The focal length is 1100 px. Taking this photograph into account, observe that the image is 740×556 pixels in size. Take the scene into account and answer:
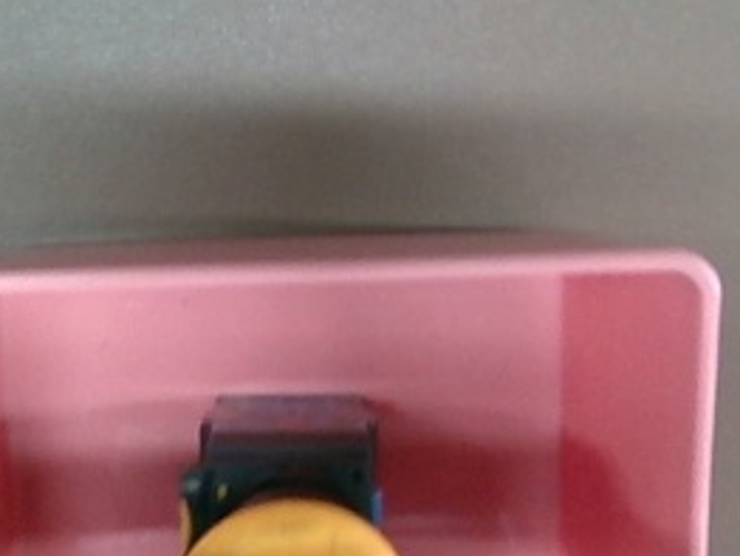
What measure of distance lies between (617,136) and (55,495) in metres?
0.151

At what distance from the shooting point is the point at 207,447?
215 mm

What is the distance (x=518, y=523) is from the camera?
0.861 feet

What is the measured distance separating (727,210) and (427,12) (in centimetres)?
8.4

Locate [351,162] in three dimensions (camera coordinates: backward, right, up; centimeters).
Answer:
(-24.3, -0.4, 2.6)

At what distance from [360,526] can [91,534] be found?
0.100 metres

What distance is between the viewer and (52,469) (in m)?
0.247

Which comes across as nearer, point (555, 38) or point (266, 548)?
point (266, 548)

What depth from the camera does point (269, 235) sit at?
9.58 inches

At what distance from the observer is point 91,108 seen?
0.235 m

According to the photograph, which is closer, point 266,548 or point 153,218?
point 266,548

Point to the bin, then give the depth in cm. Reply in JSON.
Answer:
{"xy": [631, 421], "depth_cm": 21.8}

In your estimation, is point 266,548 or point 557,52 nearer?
point 266,548

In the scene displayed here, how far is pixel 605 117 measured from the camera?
0.808ft

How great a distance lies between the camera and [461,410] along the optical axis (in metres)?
0.255

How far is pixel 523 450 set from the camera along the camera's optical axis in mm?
259

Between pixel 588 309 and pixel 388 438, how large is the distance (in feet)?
0.183

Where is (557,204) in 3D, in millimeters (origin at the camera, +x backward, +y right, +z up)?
(-249, 43, 17)
